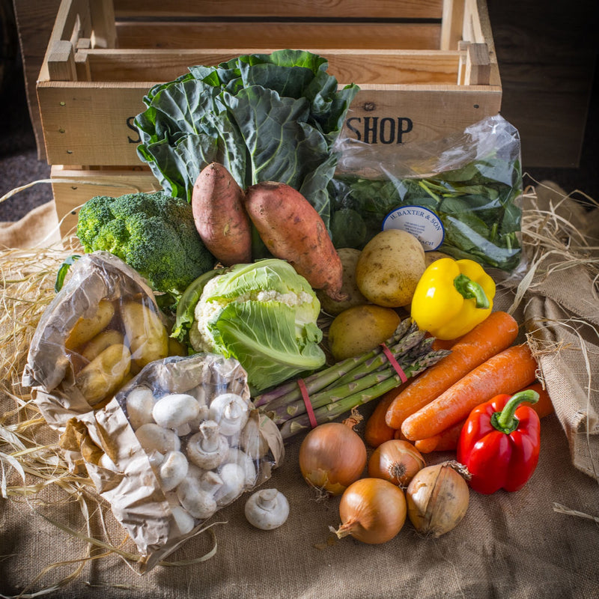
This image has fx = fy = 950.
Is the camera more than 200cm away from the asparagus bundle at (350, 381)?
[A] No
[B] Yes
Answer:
[A]
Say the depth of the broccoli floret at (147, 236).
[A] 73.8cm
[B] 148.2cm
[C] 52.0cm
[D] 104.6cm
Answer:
[D]
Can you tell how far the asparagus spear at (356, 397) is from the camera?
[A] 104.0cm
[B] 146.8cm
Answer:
[A]
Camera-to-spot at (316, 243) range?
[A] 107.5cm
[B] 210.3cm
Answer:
[A]
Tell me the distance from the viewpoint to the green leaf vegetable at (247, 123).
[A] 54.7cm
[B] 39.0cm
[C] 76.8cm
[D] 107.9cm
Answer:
[D]
